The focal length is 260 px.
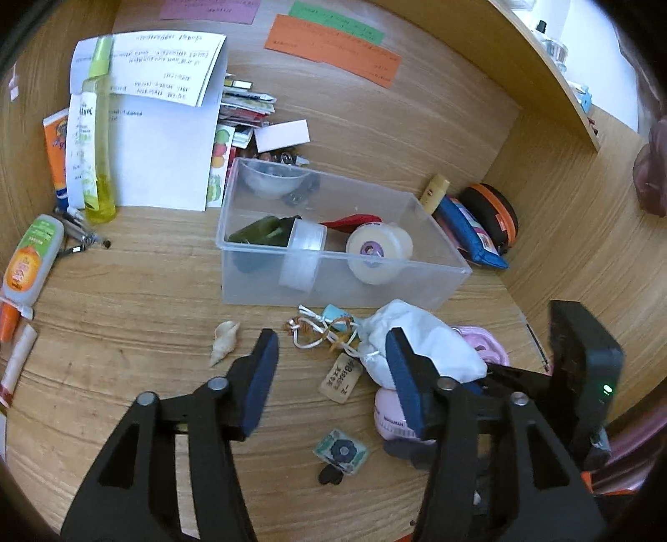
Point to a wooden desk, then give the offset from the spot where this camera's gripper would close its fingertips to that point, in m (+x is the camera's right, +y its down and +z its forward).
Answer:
(125, 317), offset (-0.176, 0.006, 0.031)

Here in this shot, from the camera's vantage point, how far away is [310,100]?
33.3cm

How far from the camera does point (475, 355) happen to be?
0.169 meters

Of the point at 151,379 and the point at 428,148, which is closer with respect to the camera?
the point at 151,379

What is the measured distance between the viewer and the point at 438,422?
0.061 metres

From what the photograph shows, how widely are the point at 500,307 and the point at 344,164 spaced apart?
0.380 metres

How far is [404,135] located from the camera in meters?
0.410

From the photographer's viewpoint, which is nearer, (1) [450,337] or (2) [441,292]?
(1) [450,337]

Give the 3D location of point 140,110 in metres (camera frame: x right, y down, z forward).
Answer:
(-0.210, -0.173, 0.177)

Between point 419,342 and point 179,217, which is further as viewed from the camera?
point 179,217

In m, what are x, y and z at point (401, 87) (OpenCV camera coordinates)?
(0.113, -0.304, 0.339)

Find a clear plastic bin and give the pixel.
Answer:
(334, 267)

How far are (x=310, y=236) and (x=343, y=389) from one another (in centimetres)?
13.3

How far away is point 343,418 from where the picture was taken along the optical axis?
0.178 meters

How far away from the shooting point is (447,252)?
291 millimetres

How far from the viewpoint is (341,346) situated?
220 mm

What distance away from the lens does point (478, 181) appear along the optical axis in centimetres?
51.5

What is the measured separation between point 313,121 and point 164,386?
39.8 cm

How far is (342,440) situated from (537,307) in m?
0.447
